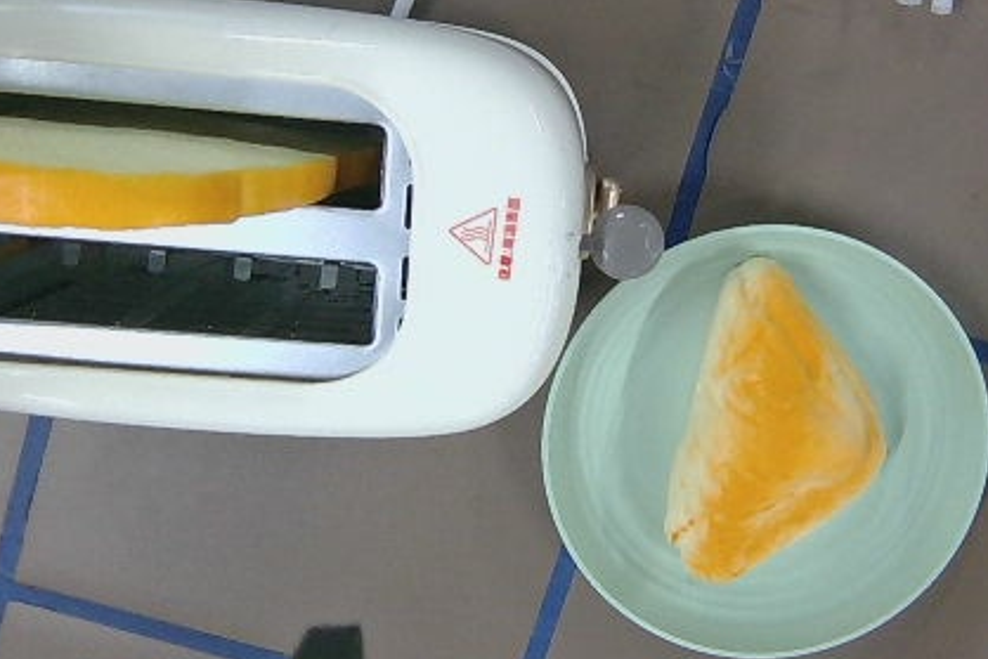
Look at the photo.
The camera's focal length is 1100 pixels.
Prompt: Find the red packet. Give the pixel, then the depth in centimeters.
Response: Red packet not found

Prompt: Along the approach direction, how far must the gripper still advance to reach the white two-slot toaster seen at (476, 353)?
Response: ~17.6 centimeters

